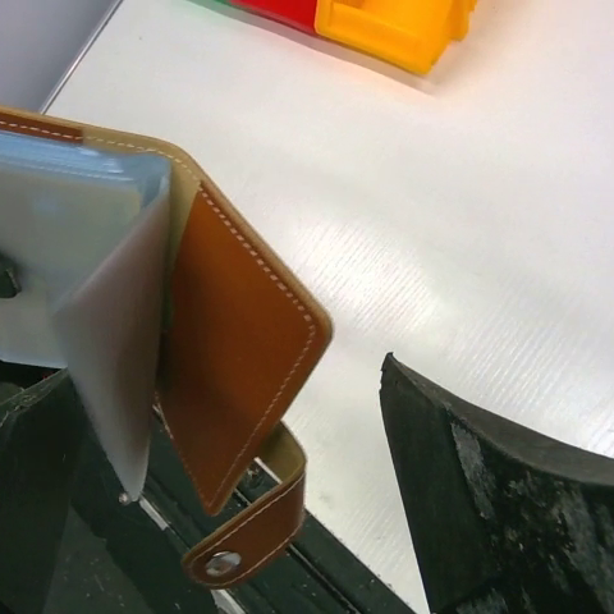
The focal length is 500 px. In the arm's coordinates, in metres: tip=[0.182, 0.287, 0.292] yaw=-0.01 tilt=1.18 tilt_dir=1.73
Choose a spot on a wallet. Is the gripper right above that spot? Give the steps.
Wallet: pixel (244, 339)
Going straight down, the gripper lands at: (235, 376)
Error right in the image ≈ 0.009 m
Error up in the image ≈ 0.007 m
Image right, in the arm's axes = (cos(yaw), sin(yaw)) = (cos(-0.01), sin(-0.01)) = (1.000, -0.010)
Image up, in the arm's axes = (-sin(yaw), cos(yaw)) = (0.010, 1.000)
Move = error right × image right + error up × image up = 0.009 × (1.000, -0.010) + 0.007 × (0.010, 1.000) = (0.009, 0.007) m
Target = tip + move = (0.182, 0.287) + (0.009, 0.007) = (0.191, 0.294) m
Distance to move = √(0.009² + 0.007²) = 0.011 m
Lined up (within 0.02 m)? 0.011 < 0.02, so yes
